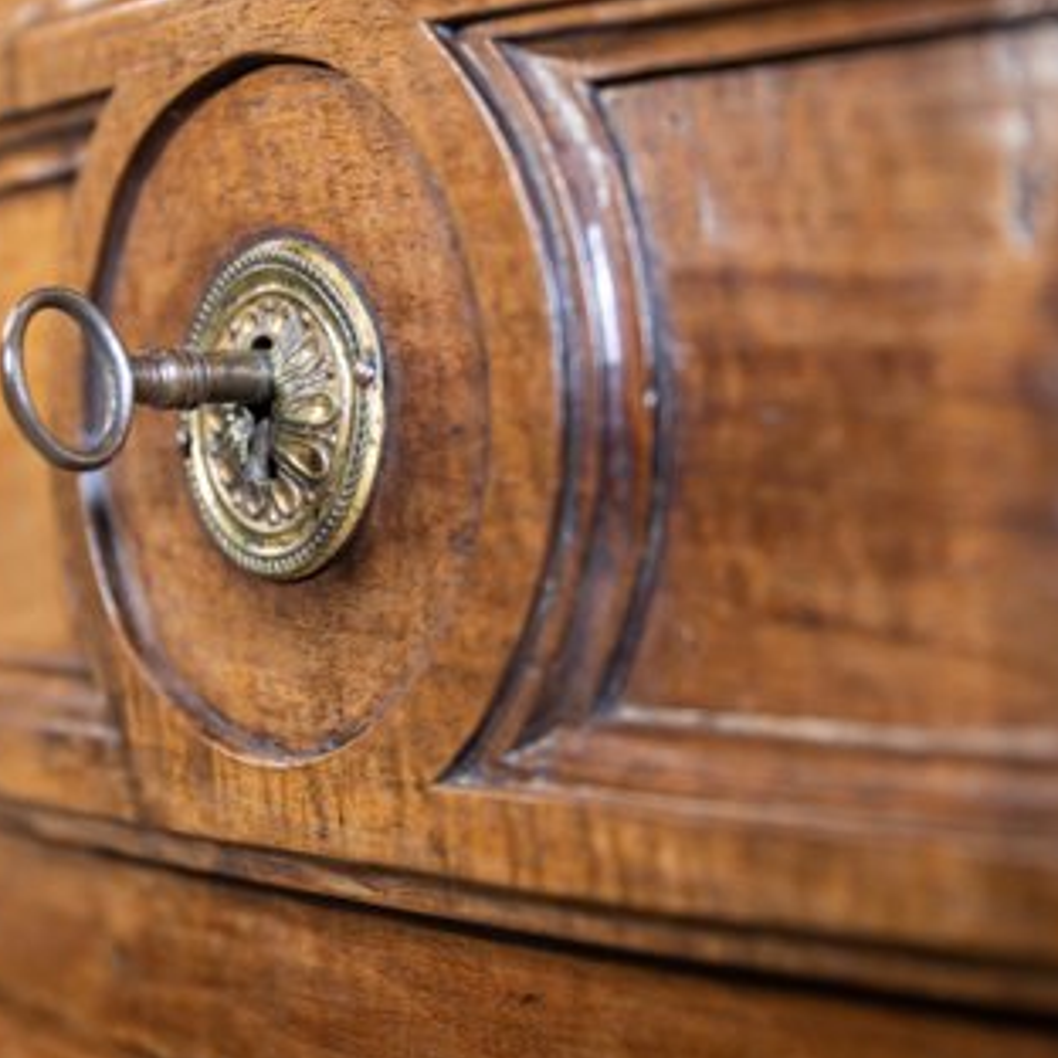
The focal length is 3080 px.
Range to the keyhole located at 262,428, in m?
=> Around 0.466 m.
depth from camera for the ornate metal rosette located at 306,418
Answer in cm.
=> Around 46.0 cm.
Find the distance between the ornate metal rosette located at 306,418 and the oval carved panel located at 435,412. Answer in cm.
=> Around 2.4 cm.
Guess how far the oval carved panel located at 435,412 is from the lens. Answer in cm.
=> Around 44.6 cm.
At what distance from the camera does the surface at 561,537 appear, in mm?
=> Around 429 mm.
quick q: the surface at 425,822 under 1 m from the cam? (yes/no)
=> Yes.
